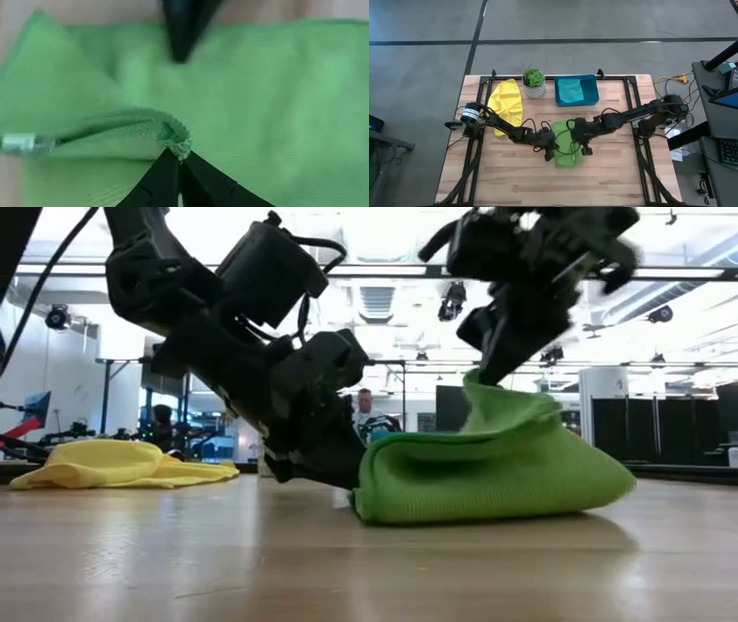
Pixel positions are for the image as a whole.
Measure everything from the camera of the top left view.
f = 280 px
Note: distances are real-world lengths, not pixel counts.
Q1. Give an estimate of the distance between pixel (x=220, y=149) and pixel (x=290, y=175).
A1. About 5.1 centimeters apart.

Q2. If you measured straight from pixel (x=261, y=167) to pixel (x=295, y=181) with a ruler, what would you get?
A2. My estimate is 2.5 centimeters.

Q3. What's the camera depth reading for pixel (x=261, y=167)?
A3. About 19.7 centimeters from the camera.

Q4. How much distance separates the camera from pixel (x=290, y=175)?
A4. It's about 19.7 centimeters away.

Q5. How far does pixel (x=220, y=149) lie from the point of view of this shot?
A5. The depth is 19.8 centimeters.

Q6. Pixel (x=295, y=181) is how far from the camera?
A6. It's 19.7 centimeters away.

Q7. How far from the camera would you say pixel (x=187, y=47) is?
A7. Roughly 19.7 centimeters from the viewpoint.

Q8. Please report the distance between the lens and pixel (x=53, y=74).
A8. It's 20.0 centimeters away.

